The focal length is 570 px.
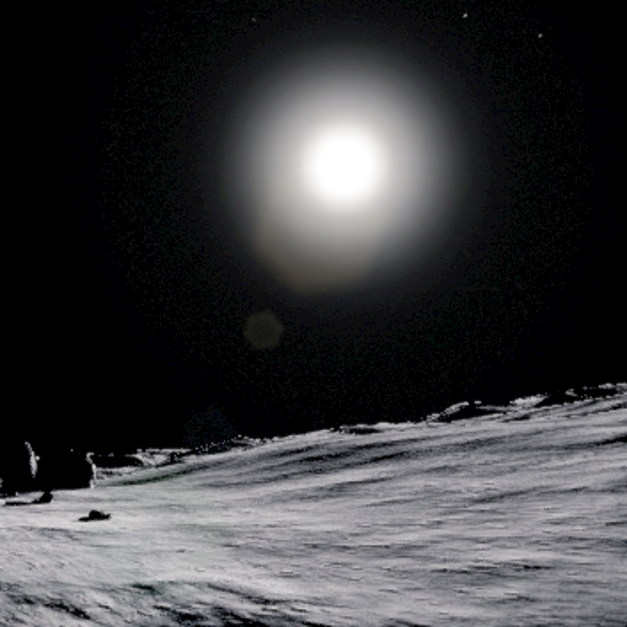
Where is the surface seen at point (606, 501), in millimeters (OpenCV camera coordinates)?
(15886, 10788, 32629)

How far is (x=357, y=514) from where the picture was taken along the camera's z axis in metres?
37.8

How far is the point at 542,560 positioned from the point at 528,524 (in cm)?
696

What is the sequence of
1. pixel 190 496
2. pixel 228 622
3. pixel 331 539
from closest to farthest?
pixel 228 622, pixel 331 539, pixel 190 496

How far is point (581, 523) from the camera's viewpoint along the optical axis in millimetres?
27998

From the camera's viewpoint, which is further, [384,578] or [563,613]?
[384,578]

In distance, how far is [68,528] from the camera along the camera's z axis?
3303cm

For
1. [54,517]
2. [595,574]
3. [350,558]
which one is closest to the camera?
[595,574]

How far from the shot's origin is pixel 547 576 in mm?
20224

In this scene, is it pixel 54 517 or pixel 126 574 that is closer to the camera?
pixel 126 574

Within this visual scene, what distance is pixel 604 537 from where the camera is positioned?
81.7ft

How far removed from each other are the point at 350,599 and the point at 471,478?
33737 mm

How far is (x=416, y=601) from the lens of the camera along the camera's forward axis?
1842cm

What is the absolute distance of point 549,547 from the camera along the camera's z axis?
24.0 metres

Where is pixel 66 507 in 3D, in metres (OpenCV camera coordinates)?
(-24.63, 19.72, 52.07)

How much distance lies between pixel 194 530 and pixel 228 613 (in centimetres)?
1732

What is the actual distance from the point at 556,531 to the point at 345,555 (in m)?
9.76

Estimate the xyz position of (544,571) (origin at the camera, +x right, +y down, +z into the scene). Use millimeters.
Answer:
(8245, 9573, 20880)

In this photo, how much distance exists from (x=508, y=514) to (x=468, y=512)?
265 cm

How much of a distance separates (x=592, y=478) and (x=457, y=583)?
24778mm

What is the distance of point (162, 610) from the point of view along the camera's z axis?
17.3 metres

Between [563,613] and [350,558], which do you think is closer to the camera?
[563,613]

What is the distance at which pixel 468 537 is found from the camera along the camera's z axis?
2737cm
